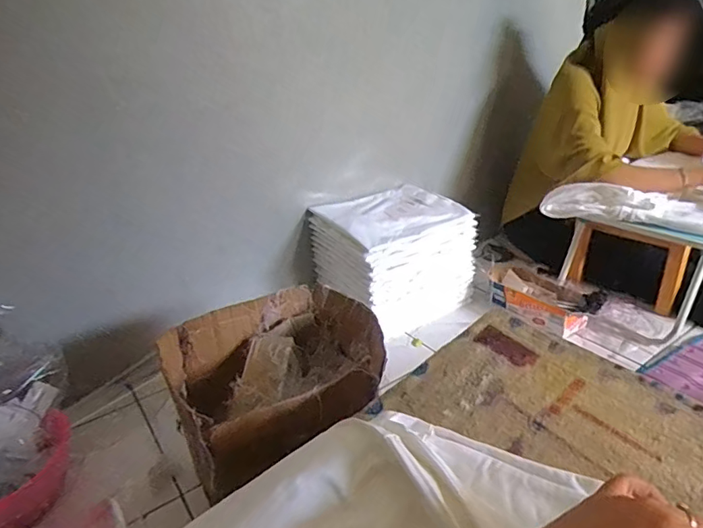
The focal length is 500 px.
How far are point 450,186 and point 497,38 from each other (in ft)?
1.46

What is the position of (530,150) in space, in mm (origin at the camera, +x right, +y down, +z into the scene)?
(531, -337, 1474)

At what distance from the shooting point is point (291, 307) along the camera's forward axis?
0.87m

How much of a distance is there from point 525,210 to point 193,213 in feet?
3.23

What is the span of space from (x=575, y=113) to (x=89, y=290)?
3.939 ft

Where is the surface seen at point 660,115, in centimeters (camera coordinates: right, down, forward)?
(87.7, -42.2, 141.0)

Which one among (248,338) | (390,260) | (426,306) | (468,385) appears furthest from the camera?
(426,306)

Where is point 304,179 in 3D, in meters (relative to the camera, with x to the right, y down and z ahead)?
(-0.128, -0.231, 1.355)

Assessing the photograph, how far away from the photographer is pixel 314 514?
1.395 feet

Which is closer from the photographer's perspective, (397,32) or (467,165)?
(397,32)

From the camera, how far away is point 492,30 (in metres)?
1.41

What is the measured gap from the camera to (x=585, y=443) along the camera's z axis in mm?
455

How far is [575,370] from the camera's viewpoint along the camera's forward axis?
526 millimetres

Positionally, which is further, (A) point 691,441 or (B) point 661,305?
(B) point 661,305

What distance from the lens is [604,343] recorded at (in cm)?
114.3

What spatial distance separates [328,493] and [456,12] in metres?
1.30

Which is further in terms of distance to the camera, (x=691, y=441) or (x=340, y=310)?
(x=340, y=310)

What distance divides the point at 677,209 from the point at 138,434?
4.042 feet

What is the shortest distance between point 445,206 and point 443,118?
13.95 inches

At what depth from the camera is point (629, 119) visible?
4.492ft

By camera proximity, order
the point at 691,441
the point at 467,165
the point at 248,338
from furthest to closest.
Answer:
the point at 467,165, the point at 248,338, the point at 691,441

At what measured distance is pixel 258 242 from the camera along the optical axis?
1360 millimetres

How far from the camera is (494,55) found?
4.743 ft
